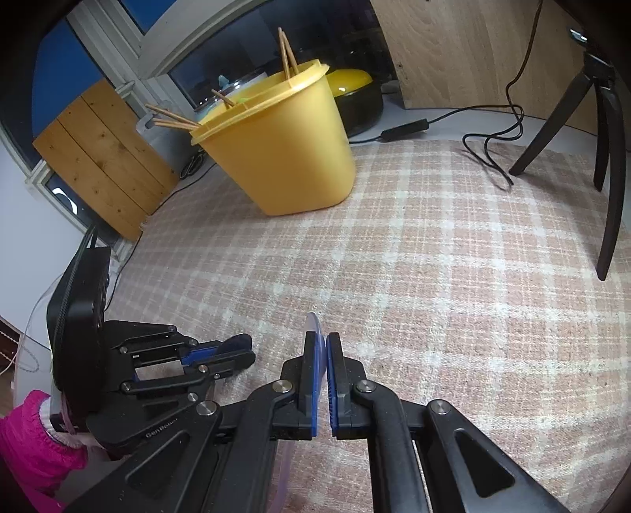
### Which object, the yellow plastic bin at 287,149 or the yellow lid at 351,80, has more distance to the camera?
yellow lid

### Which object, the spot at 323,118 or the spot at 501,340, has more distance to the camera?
spot at 323,118

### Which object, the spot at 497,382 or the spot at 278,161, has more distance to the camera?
spot at 278,161

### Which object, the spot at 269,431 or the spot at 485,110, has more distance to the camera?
spot at 485,110

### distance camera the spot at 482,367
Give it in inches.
4.9

